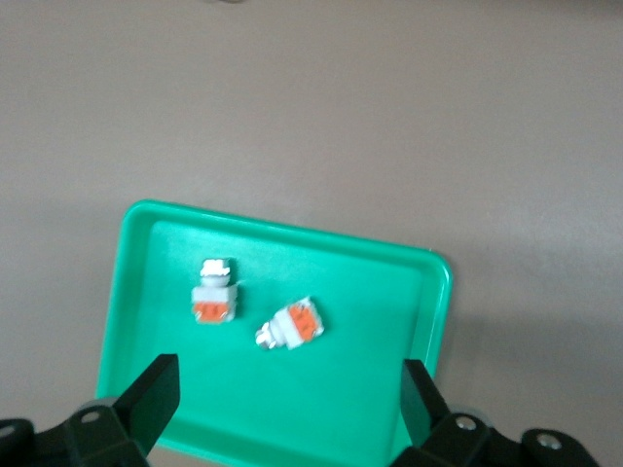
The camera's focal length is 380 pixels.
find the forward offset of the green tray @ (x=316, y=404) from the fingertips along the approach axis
~8.5 inches
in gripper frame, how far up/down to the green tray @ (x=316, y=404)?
5.1 inches down
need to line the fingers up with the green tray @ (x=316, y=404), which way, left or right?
Right
